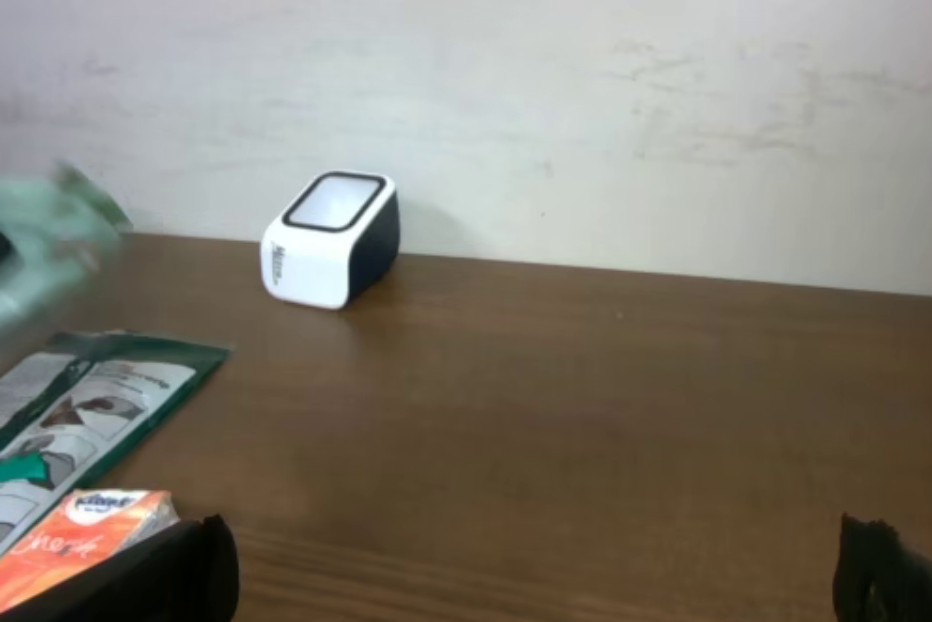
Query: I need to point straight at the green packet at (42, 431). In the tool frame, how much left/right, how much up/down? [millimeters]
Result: Left 280mm and down 126mm
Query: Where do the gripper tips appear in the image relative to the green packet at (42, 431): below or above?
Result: Below
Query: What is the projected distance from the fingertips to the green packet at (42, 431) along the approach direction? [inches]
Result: ~8.8in
